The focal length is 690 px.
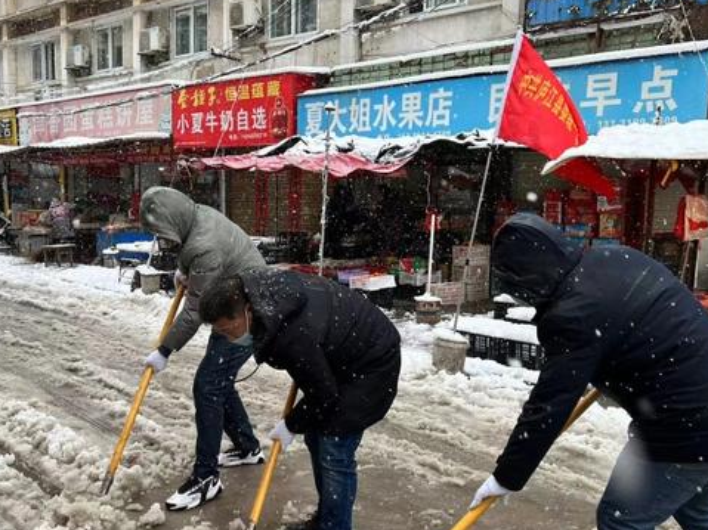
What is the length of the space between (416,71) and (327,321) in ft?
34.2

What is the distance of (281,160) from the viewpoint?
11.1m

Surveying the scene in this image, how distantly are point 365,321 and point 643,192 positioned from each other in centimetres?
826

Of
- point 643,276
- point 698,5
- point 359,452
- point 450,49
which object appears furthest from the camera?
point 450,49

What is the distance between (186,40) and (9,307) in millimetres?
9617

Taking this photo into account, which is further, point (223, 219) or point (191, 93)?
point (191, 93)

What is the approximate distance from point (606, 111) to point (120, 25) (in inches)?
590

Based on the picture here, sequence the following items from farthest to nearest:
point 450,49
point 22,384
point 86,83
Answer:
point 86,83 > point 450,49 > point 22,384

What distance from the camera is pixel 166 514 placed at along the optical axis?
403 cm

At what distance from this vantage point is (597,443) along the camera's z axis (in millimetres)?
5365

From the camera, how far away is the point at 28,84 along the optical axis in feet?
76.6

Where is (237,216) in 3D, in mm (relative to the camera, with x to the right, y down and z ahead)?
(-2884, -1193, 17162)

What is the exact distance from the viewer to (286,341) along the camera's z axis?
3017 mm

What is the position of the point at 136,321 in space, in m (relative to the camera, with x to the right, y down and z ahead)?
(-3.23, 0.84, 10.23)

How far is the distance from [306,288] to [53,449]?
277 cm

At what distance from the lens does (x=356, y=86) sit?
12586mm

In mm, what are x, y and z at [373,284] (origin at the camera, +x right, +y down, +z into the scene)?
(318, 326, 11528)

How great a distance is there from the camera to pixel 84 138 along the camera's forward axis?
59.6ft

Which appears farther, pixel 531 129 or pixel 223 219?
pixel 531 129

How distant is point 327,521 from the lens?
135 inches

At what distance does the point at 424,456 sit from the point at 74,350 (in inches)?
198

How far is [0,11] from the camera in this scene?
78.1 ft
